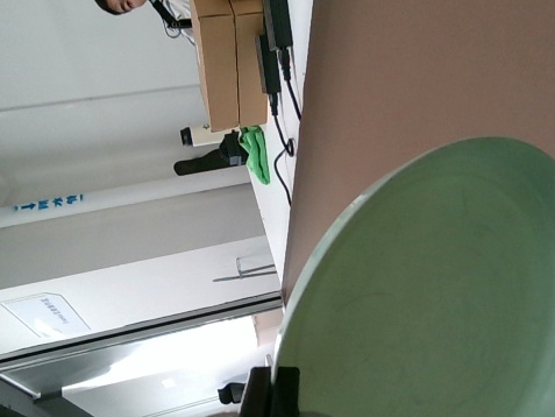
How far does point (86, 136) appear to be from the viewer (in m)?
2.619

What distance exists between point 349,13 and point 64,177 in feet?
8.760

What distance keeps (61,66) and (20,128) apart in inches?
17.42

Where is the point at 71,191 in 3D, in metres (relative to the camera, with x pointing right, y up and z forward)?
(-1.261, 0.102, 2.833)

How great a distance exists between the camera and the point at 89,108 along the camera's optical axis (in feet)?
8.239

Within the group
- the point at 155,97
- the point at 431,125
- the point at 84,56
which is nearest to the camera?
the point at 431,125

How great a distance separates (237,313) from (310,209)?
0.539 m

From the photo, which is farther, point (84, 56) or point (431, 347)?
point (84, 56)

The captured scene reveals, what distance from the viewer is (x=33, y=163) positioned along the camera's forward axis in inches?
104.62

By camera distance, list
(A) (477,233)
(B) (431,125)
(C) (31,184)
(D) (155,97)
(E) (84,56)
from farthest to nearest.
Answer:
(C) (31,184)
(D) (155,97)
(E) (84,56)
(B) (431,125)
(A) (477,233)

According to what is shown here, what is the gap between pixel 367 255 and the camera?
16.1 cm

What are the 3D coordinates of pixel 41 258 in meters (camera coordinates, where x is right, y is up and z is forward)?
(-1.281, -0.270, 2.499)

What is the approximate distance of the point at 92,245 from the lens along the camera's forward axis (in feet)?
8.331

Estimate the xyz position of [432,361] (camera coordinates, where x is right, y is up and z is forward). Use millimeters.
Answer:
(65, -65, 185)

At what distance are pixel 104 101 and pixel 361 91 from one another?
2330 mm

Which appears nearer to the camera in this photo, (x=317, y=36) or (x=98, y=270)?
(x=317, y=36)

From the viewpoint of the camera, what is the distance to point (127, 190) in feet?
8.758

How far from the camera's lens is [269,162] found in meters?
1.074

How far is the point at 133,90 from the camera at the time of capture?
250.2cm

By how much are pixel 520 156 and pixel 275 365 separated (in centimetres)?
11.7

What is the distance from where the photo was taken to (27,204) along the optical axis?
263.9cm

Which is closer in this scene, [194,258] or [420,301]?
[420,301]

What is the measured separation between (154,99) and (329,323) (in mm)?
2576
